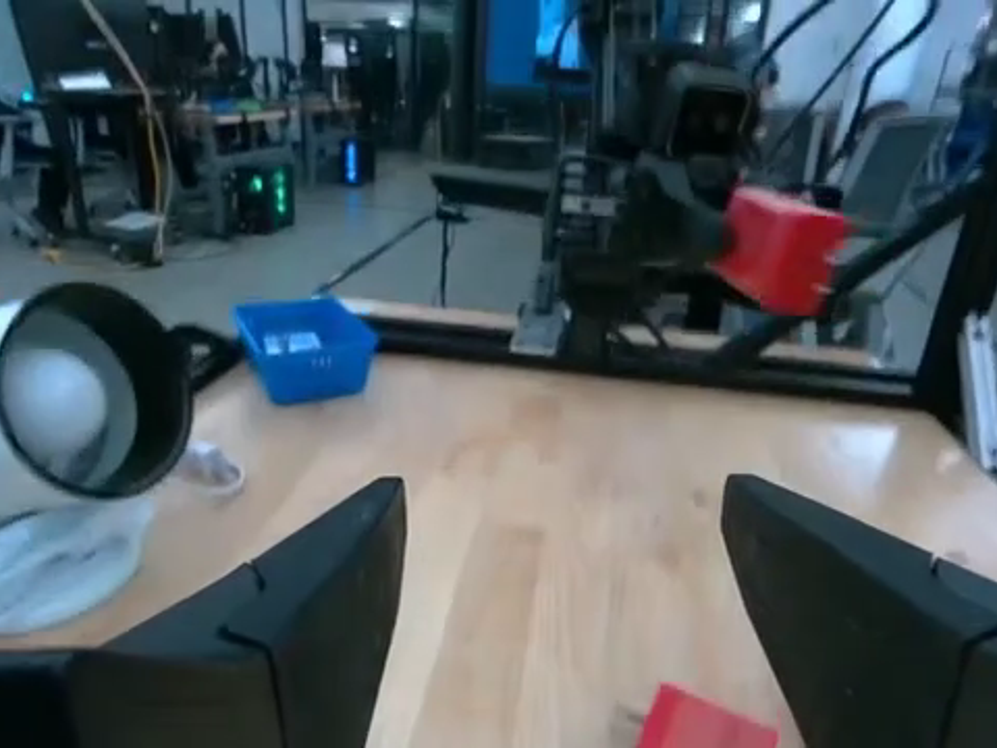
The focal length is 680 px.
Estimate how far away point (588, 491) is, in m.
0.521
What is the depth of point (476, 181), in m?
1.161
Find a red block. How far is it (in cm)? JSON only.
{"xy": [773, 266], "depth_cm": 31.5}
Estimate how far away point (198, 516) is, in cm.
46.7
